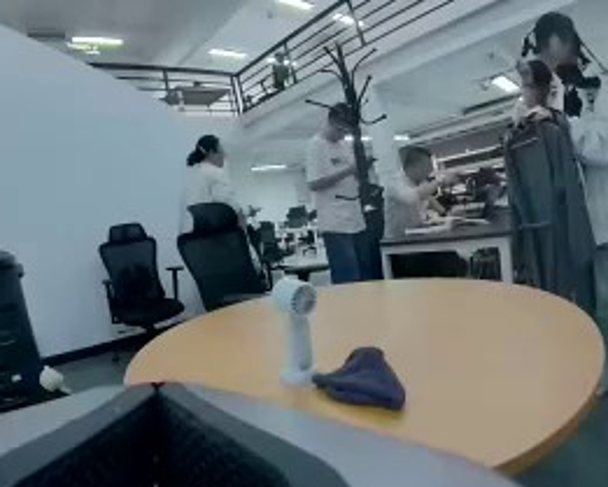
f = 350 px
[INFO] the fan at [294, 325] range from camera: 0.58 meters
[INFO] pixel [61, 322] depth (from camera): 2.22 meters
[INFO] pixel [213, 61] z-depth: 6.62 meters
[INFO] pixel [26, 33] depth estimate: 4.28 meters
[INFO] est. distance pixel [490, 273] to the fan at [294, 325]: 2.83 meters
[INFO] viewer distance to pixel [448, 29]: 3.16 meters
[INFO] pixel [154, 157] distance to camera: 2.94 meters
